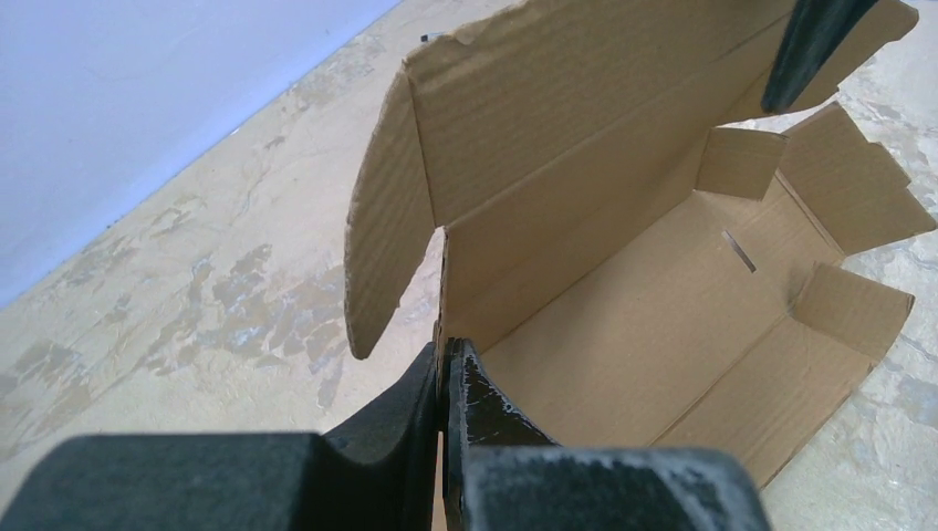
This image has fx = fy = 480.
### Where does the box near (673,325) sit, left or right, with respect to the gripper?
right

### How much does the wrist need to advance for the fingertips to be even with the box near (673,325), in millimeters? Just the number.
76

